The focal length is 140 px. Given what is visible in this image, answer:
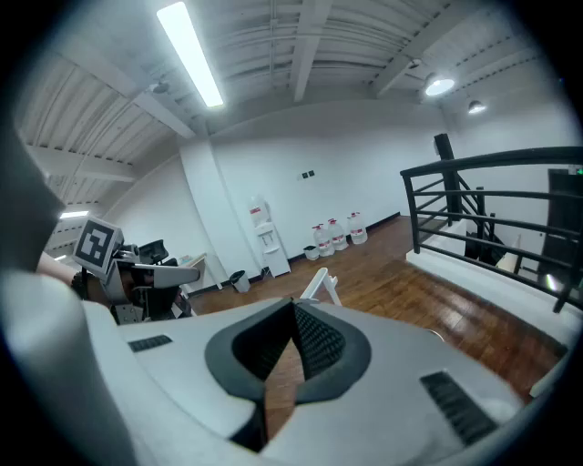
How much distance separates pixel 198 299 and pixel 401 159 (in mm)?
4842

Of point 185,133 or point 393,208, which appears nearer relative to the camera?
point 185,133

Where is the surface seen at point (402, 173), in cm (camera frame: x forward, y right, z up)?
(101.9, 101.1, 53.6)

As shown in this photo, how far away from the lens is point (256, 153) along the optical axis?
79.10 inches

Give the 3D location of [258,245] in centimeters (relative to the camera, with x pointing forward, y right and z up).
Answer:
(224.1, -57.6, -23.6)

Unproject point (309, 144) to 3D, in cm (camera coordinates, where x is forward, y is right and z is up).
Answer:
(206.3, 27.3, 145.3)

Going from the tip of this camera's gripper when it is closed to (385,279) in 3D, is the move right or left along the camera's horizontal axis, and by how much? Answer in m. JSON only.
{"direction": "right", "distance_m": 0.930}

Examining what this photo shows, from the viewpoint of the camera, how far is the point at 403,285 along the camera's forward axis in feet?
3.292

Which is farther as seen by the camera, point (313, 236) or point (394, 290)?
point (313, 236)

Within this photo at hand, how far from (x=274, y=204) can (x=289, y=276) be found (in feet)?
3.754

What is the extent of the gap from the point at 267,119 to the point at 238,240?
2.064 metres

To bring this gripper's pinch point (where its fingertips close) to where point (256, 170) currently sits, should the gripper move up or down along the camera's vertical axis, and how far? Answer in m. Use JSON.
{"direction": "up", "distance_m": 1.024}

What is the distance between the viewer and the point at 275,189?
7.033 ft

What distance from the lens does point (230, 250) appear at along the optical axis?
2031 mm

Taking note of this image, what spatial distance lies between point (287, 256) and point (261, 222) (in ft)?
2.416

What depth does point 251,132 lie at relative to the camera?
193.1 cm

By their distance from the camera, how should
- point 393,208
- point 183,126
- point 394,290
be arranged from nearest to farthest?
point 394,290 < point 183,126 < point 393,208

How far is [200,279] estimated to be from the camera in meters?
2.290

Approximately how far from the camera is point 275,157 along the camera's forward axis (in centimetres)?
205.8

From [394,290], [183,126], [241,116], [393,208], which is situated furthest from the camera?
[393,208]

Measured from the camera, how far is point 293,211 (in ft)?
7.312

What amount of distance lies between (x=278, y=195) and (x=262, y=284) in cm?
142.1

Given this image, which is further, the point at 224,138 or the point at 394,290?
the point at 224,138

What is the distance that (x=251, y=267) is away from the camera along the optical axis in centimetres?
210.3

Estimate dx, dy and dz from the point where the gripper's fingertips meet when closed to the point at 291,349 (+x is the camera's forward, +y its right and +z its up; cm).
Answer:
(75.6, 0.0, -86.3)

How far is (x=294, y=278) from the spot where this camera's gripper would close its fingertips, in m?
1.847

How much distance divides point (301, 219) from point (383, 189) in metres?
1.689
